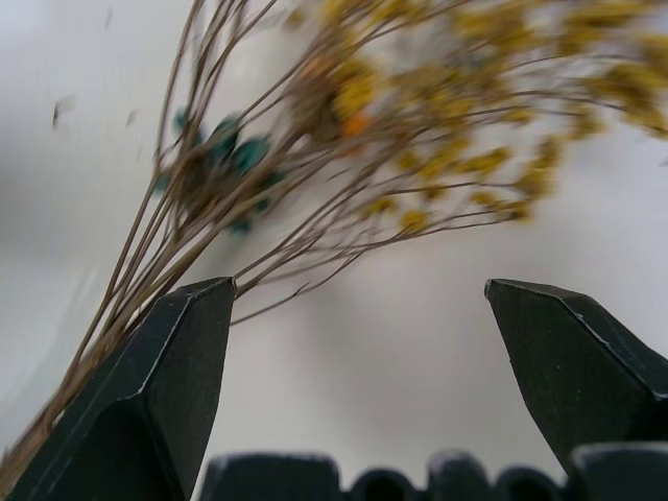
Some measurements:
What's the depth to the spot at (324, 281)? Answer in a sentence.
Answer: Measured from the camera, the spot at (324, 281) is 17.9 cm away.
Which of the two, the stems @ (312, 157) or the spot at (177, 353), is further from the camera? Answer in a sentence.
Answer: As for the stems @ (312, 157) and the spot at (177, 353), the farther away is the stems @ (312, 157).
How much more distant from the viewpoint is the spot at (373, 199) than the spot at (627, 388)? Answer in a sentence.
Answer: From the camera, the spot at (373, 199) is more distant than the spot at (627, 388) by 12.5 cm.
depth from camera for the spot at (550, 422)
Answer in a sentence.
Answer: The spot at (550, 422) has a depth from the camera of 7.7 cm.
